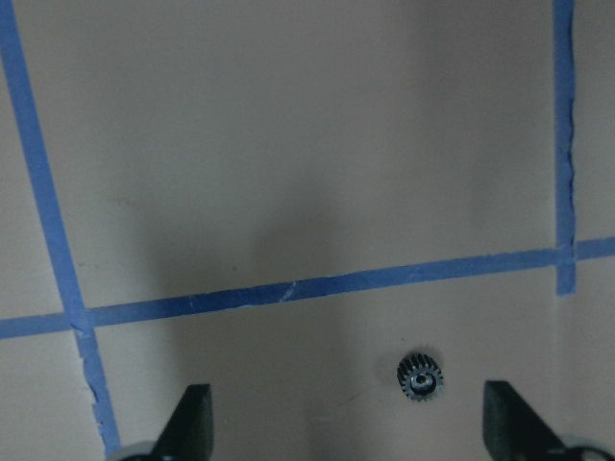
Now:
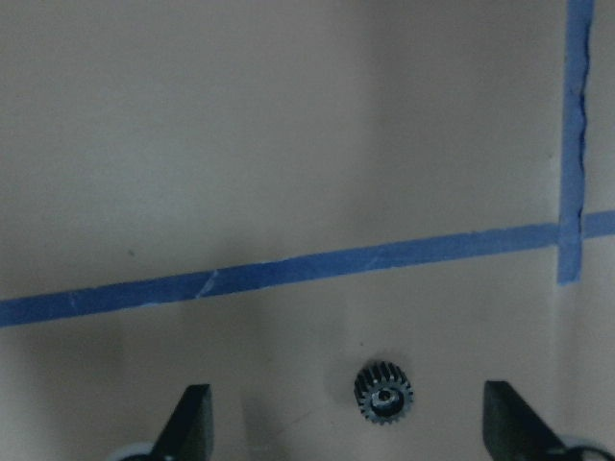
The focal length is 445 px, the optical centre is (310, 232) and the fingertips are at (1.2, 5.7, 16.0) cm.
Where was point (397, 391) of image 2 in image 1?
[431, 375]
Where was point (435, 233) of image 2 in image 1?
[459, 256]
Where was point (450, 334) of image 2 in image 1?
[472, 333]
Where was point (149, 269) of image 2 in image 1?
[246, 280]
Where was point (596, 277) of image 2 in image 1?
[588, 290]
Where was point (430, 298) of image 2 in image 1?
[455, 305]
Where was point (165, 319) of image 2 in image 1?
[256, 317]
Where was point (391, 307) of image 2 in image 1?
[425, 311]
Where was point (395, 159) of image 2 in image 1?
[427, 201]
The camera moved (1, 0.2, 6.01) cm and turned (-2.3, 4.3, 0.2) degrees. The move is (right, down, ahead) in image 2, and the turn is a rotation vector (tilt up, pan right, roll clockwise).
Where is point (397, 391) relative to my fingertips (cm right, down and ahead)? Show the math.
Same point in image 1: (431, 375)
Lens distortion: small
Without the rotation = (431, 375) rotated by (2.3, -4.3, -0.2) degrees = (395, 353)
Shift in y = 353 − 391 = -38 px
Pixels from centre = 353 − 232 = 121 px
Depth = (focal length × move down − pixels from centre × move ahead) / shift = (445 × 0.2 − 121 × 6.01) / (-38) = (89 − 727.21) / (-38) = -638.21 / (-38) = 16.8 cm
Right of the camera = (x − centre x) × depth / focal length = (397 − 310) × 16.8 / 445 = 3.3 cm
Down from the camera = (y − centre y) × depth / focal length = (391 − 232) × 16.8 / 445 = 6.0 cm
Offset = (right, down, depth) − fingertips = (3.3, 6.0, 16.8) − (1.2, 5.7, 16.0) = (2.1, 0.3, 0.8) cm
Between the fingers? maybe
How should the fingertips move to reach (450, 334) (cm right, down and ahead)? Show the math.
Same point in image 1: (472, 333)
Lens distortion: small
Without the rotation = (472, 333) rotated by (2.3, -4.3, -0.2) degrees = (434, 312)
Shift in y = 312 − 334 = -22 px
Pixels from centre = 312 − 232 = 80 px
Depth = (focal length × move down − pixels from centre × move ahead) / shift = (445 × 0.2 − 80 × 6.01) / (-22) = (89 − 480.8) / (-22) = -391.8 / (-22) = 17.8 cm
Right of the camera = (x − centre x) × depth / focal length = (450 − 310) × 17.8 / 445 = 5.6 cm
Down from the camera = (y − centre y) × depth / focal length = (334 − 232) × 17.8 / 445 = 4.1 cm
Offset = (right, down, depth) − fingertips = (5.6, 4.1, 17.8) − (1.2, 5.7, 16.0) = (4.4, -1.6, 1.8) cm
Between the fingers? no
